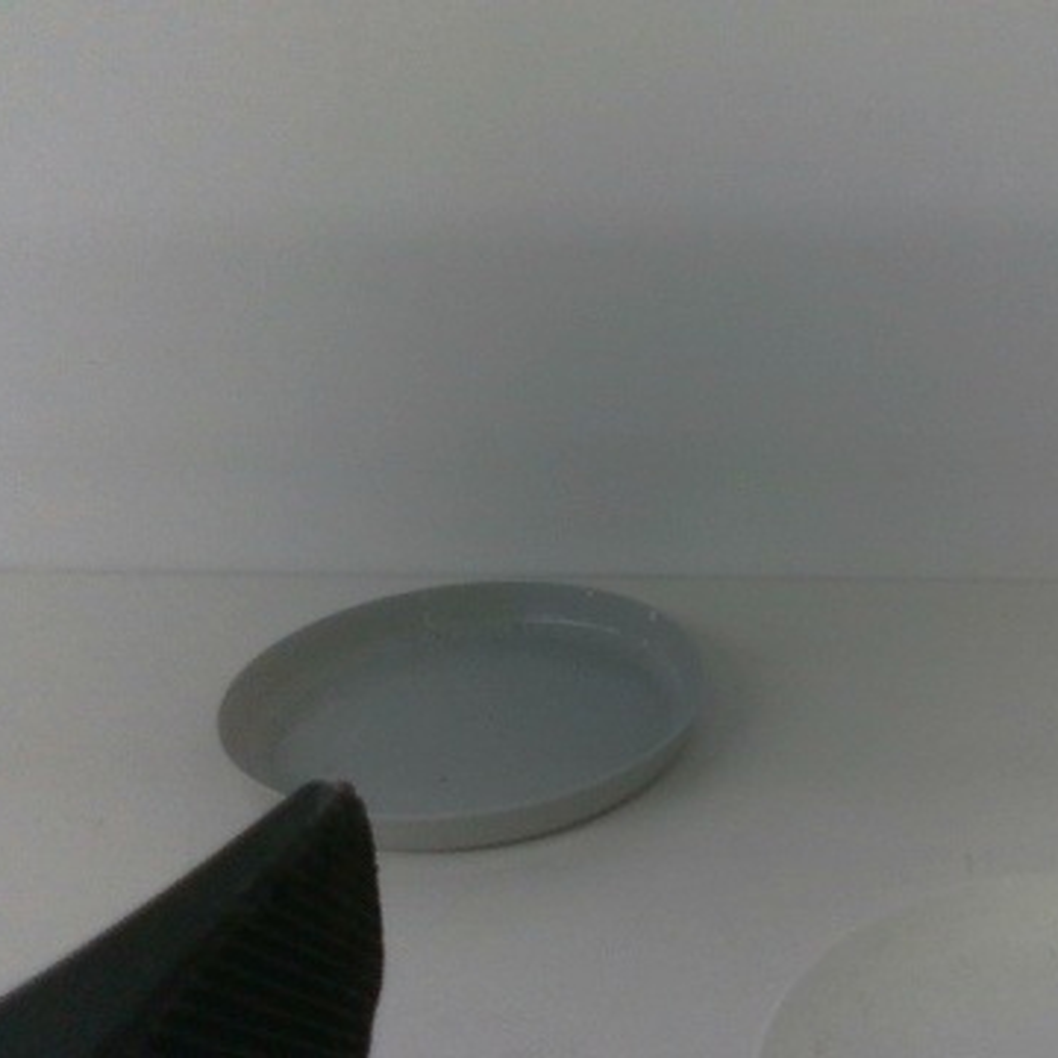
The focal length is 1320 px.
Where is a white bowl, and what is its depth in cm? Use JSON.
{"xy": [994, 968], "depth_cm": 39.5}
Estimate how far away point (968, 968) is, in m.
0.395
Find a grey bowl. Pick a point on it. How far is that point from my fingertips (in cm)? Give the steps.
Where the fingertips would meet: pixel (776, 894), depth ≈ 11.9 cm
Grey bowl: pixel (468, 709), depth ≈ 54.9 cm
Ahead = object depth − fingertip depth = 54.9 − 11.9 = 43.0 cm
Right of the fingertips ≈ -10.1 cm
Down from the fingertips ≈ 4.0 cm
Distance = √(ahead² + right² + down²) = √(43.0² + (-10.1)² + 4.0²) = 44.4 cm
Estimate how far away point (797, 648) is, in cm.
60.4
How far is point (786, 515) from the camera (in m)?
0.644
